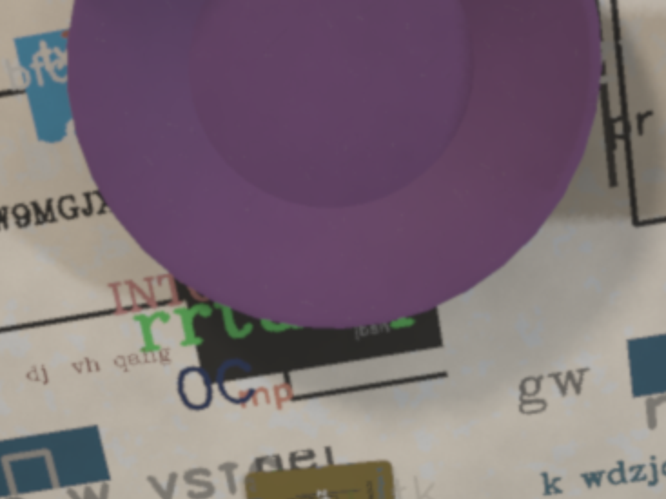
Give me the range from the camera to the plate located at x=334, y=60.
346 mm
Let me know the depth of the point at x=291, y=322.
353 mm
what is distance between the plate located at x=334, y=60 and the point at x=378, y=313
83 mm
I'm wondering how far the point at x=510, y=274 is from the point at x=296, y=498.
113 mm
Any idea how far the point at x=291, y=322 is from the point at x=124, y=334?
64 mm
